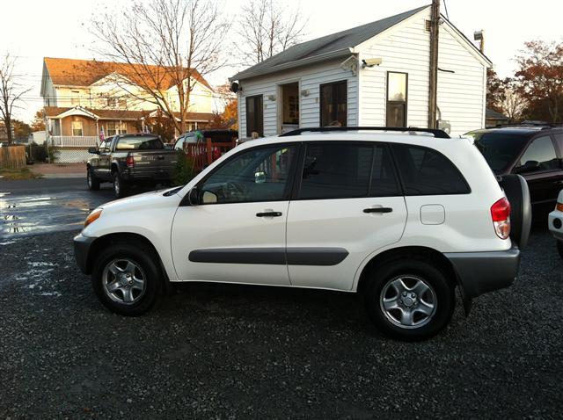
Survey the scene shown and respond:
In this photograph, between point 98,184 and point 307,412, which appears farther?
point 98,184

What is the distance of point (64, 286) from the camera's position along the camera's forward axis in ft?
17.9

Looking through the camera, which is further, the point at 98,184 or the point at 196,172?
the point at 98,184

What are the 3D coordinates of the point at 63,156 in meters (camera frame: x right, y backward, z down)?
(-16.31, -36.72, -3.99)

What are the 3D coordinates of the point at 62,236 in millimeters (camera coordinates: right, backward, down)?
(-3676, -8211, 449)

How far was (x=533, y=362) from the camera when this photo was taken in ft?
11.7

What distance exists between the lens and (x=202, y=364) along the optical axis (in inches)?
140

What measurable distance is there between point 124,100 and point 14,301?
2488 cm

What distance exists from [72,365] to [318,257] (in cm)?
200

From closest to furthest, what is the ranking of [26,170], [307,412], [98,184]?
[307,412]
[98,184]
[26,170]

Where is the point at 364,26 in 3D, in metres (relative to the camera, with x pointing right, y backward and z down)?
(2.57, -15.17, -5.68)

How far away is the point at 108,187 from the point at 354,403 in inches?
629

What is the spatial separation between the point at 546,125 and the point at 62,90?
43996 millimetres

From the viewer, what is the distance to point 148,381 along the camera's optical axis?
3.30 m

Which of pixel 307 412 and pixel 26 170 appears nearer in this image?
pixel 307 412

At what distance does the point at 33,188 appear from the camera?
17297 millimetres

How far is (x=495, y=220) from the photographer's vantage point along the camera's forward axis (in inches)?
146

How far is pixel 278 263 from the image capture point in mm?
4062

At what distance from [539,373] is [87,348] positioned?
3.33 m

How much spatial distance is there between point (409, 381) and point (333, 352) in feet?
2.11

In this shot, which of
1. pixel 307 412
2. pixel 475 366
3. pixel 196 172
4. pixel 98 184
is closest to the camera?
pixel 307 412

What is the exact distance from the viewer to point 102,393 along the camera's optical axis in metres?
3.16

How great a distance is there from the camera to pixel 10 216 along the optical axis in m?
10.6
